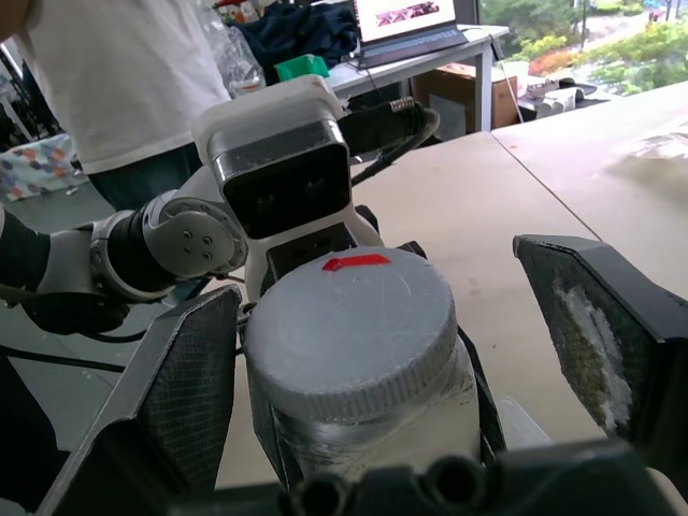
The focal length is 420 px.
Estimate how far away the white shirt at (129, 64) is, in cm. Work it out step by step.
Real size ≈ 39.7 cm
Endpoints: (44, 95), (204, 38)
Size in the image = √((204 − 44)² + (95 − 38)²) = 170 px
Depth = focal length × real size ÷ size in the image = 420 × 39.7 ÷ 170 = 98.1 cm
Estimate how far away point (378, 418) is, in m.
0.078
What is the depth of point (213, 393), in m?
0.076
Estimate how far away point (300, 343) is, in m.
0.087
